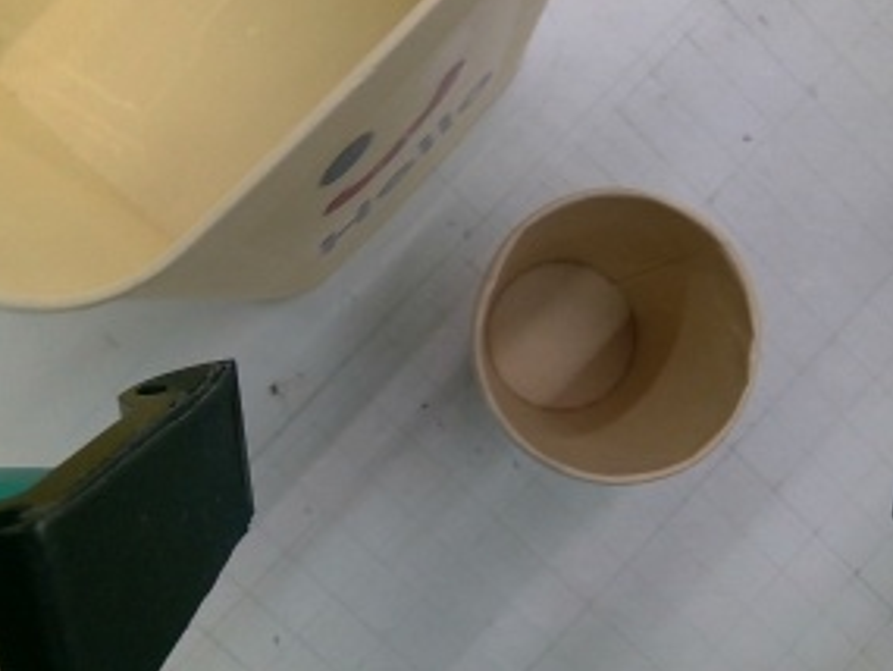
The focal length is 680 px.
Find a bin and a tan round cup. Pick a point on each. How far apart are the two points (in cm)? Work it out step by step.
Bin: at (133, 133), depth ≈ 22.7 cm
Tan round cup: at (618, 311), depth ≈ 24.7 cm
Offset in the image plane ≈ 17.6 cm
Depth offset = 24.7 − 22.7 = 2.0 cm
Straight-line distance = √(offset in the image plane² + depth offset²) = √(17.6² + 2.0²) = 17.7 cm
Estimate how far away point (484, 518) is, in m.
0.246
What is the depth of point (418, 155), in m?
0.190
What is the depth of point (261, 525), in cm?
23.7
